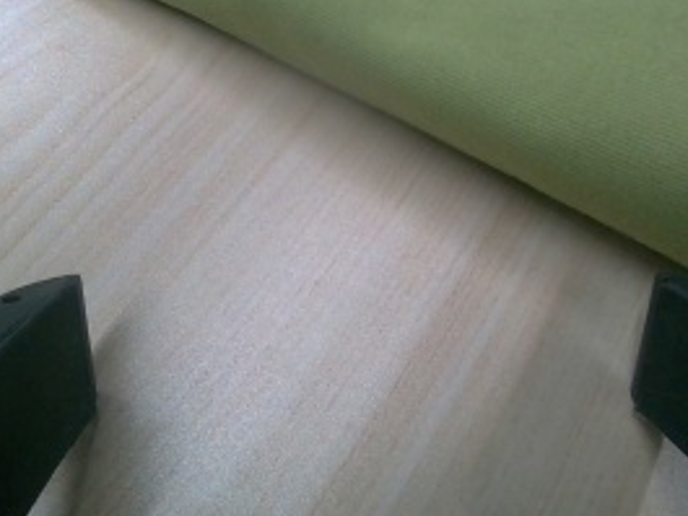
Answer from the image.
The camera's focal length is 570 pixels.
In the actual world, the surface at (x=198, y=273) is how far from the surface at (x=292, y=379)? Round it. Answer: About 3 cm
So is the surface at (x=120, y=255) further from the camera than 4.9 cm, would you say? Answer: Yes
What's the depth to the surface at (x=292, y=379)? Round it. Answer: About 10 cm
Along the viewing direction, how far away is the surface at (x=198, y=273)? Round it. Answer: About 11 cm
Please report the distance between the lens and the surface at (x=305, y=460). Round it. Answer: About 9 cm
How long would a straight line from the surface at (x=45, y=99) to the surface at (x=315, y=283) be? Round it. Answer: About 8 cm
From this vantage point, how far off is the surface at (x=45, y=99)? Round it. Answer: About 12 cm
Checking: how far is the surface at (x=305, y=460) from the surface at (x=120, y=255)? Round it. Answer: About 5 cm
